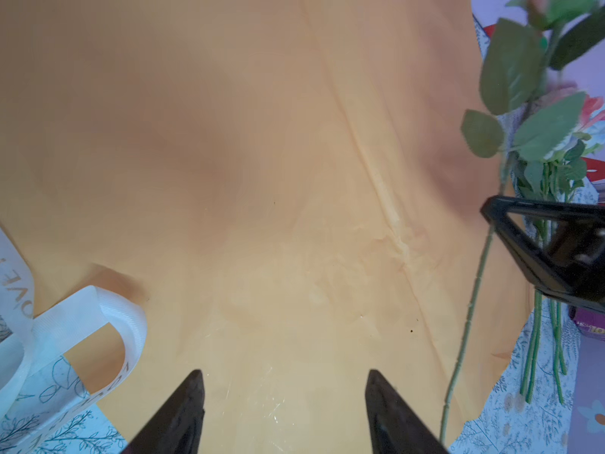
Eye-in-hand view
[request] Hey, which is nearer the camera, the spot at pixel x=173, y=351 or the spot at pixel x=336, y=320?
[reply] spot at pixel x=173, y=351
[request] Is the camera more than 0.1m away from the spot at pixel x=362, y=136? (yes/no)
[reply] Yes.
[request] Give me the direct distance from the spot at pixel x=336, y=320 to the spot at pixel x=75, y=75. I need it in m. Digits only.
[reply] 0.263
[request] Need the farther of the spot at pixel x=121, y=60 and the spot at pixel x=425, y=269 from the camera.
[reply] spot at pixel x=425, y=269
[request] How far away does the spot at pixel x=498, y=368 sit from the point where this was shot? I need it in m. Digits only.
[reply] 0.397
